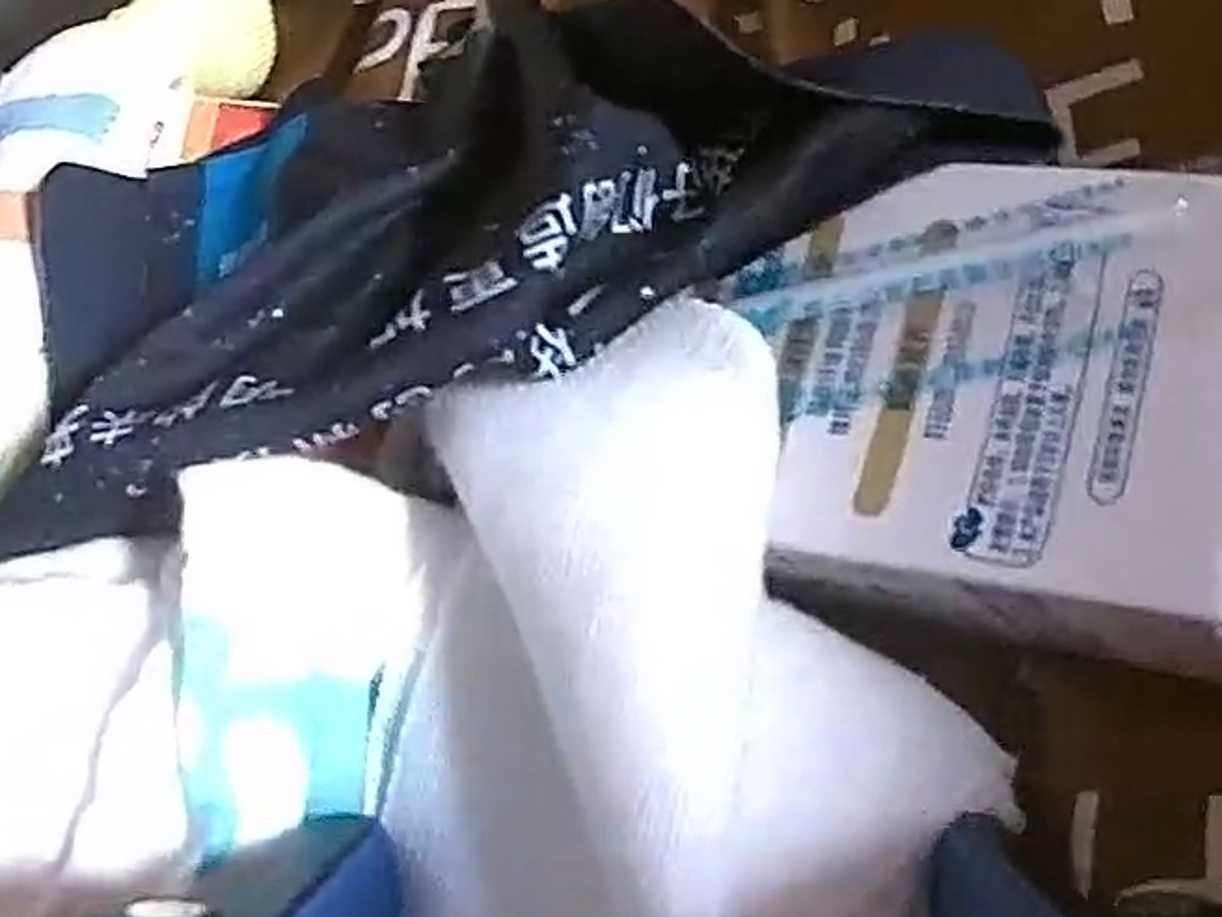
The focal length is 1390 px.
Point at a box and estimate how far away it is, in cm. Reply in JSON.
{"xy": [1049, 384], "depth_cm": 14.8}
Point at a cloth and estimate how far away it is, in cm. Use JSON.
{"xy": [604, 157], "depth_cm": 16.0}
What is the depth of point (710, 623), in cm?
14.8
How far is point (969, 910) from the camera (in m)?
0.12
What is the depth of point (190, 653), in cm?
15.1
